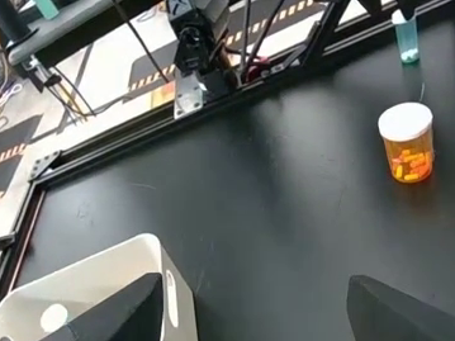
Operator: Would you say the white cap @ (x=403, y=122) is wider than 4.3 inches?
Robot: No.
